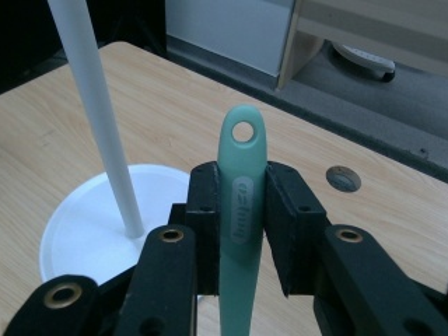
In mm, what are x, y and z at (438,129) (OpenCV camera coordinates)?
(1049, -188, 1508)

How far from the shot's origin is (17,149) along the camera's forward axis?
43.2 cm

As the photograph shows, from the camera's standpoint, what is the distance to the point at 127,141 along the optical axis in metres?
0.456

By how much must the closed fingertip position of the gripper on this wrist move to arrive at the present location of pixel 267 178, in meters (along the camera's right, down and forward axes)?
(0.009, -0.003, -0.011)

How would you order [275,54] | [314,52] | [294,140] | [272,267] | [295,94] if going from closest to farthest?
[272,267] < [294,140] < [275,54] < [295,94] < [314,52]

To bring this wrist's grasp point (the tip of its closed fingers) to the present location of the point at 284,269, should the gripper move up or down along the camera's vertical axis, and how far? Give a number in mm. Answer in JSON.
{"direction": "down", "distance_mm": 21}

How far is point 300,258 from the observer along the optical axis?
0.257 feet

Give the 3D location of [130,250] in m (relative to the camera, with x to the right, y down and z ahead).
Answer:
(-0.102, 0.090, 0.331)

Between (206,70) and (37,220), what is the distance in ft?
4.922

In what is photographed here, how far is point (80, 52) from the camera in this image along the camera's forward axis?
0.176 metres

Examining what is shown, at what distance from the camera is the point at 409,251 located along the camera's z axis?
1.202 feet

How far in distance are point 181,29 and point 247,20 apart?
447mm

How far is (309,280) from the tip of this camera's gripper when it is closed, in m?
0.043

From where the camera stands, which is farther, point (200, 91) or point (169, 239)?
point (200, 91)

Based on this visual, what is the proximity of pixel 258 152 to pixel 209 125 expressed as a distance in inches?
15.87

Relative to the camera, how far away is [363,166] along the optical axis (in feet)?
1.504

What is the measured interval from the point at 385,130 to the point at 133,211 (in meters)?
1.466

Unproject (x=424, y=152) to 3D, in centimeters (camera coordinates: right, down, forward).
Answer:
(90.4, -7.3, 139.0)

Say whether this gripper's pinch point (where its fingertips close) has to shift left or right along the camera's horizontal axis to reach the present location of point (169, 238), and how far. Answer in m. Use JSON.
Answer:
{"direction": "left", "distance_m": 0.018}

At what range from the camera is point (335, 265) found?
0.212 feet

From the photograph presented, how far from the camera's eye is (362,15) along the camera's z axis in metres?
1.223

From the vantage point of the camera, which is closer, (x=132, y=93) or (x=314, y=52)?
(x=132, y=93)

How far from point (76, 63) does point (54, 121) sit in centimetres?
34.8

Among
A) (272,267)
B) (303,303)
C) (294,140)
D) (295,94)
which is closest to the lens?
(303,303)

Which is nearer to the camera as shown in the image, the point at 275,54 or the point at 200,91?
the point at 200,91

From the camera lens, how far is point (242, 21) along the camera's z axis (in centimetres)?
148.1

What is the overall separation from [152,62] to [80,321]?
0.627m
